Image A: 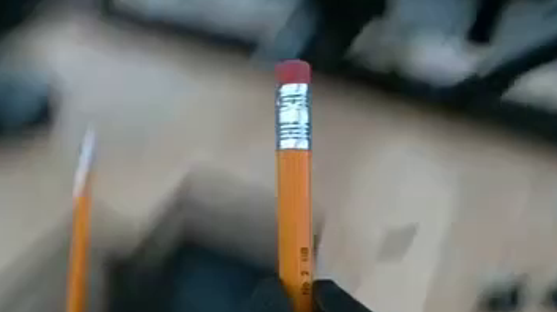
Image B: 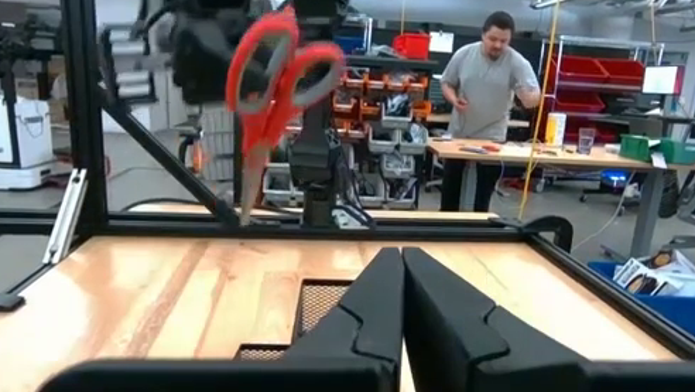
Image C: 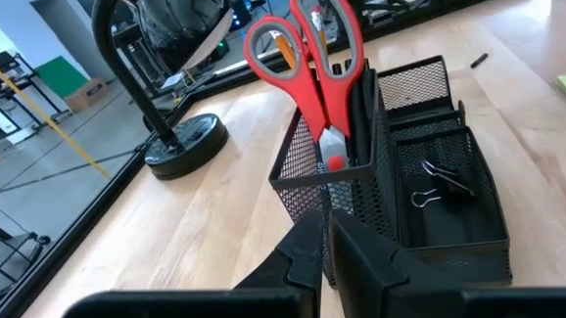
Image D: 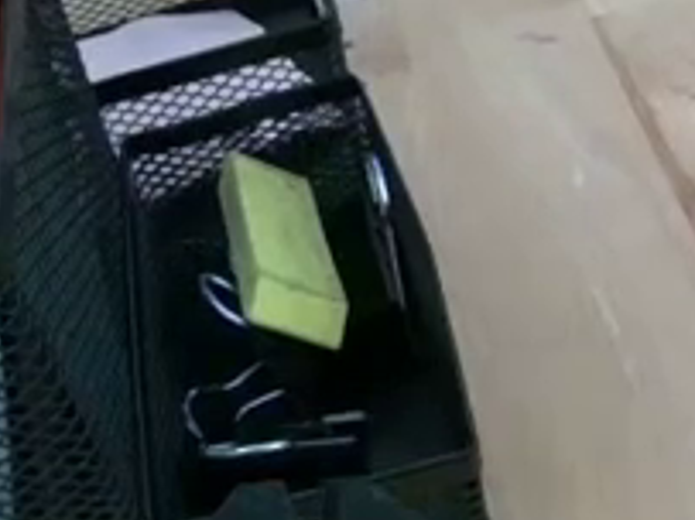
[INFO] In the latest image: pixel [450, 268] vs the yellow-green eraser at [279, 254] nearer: the yellow-green eraser at [279, 254]
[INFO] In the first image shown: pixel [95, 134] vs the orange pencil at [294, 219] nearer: the orange pencil at [294, 219]
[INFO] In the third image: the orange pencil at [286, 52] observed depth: 226 mm
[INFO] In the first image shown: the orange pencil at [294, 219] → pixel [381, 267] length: 302 mm
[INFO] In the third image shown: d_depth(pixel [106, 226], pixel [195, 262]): 126 mm
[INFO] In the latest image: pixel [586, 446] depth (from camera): 207 mm
